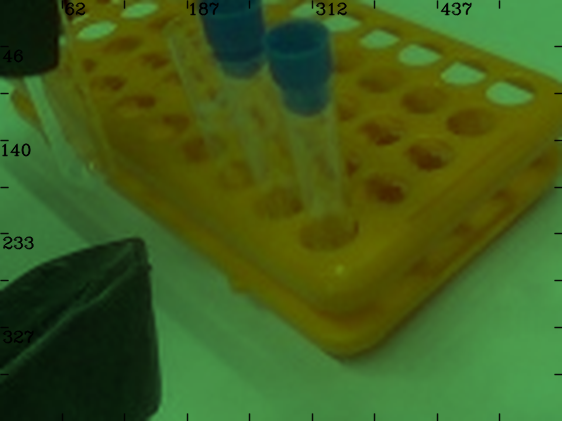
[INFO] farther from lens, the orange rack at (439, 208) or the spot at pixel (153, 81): the spot at pixel (153, 81)
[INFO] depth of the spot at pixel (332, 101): 19.2 centimetres
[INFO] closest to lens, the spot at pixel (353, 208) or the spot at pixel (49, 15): the spot at pixel (49, 15)
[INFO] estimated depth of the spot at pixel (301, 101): 18.9 centimetres
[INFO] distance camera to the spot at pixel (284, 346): 26.2 centimetres
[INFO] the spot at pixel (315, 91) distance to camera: 18.7 centimetres
